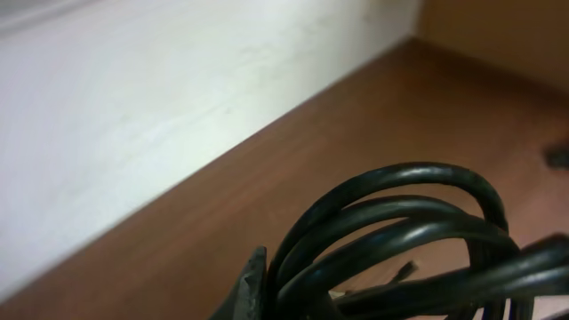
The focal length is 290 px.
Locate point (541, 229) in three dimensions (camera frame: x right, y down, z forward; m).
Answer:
(0.432, 0.116, 0.480)

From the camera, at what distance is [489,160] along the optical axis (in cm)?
57.7

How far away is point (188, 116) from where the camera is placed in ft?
1.804

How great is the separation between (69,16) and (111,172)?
258 mm

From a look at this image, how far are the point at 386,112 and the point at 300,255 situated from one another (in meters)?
0.668

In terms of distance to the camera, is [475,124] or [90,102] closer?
[90,102]

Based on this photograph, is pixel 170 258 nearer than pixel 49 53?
No

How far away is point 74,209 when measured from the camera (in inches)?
19.84

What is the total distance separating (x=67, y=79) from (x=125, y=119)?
0.100m

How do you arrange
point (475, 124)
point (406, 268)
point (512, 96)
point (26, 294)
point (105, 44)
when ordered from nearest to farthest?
point (105, 44), point (406, 268), point (26, 294), point (475, 124), point (512, 96)

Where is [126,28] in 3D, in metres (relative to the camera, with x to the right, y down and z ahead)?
(-0.224, -0.186, 0.405)

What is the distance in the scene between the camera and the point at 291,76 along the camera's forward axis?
665 mm

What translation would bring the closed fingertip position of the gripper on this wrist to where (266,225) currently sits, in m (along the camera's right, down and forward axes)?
(-0.034, 0.087, 0.444)

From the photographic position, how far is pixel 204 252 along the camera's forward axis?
1.700 ft

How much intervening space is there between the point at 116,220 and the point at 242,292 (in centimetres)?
61.3

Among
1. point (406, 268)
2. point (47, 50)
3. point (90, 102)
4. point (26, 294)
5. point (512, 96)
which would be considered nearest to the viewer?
point (47, 50)

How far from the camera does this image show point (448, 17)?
0.792 meters

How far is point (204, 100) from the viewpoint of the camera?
1.822ft

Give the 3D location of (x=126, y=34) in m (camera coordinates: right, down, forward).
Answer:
(-0.226, -0.181, 0.409)

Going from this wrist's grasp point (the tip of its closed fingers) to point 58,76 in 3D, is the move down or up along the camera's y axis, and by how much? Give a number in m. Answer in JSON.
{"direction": "up", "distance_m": 0.147}

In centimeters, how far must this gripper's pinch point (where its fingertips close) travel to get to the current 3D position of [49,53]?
44.0

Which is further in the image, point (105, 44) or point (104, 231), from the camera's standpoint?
point (104, 231)

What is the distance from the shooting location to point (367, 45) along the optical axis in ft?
2.583

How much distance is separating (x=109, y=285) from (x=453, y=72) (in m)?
0.920

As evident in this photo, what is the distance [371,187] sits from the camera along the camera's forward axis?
0.309 ft

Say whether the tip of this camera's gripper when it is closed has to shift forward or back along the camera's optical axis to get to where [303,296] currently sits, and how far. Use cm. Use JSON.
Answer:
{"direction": "back", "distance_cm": 2.3}

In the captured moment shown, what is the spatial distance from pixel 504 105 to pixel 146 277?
2.768 feet
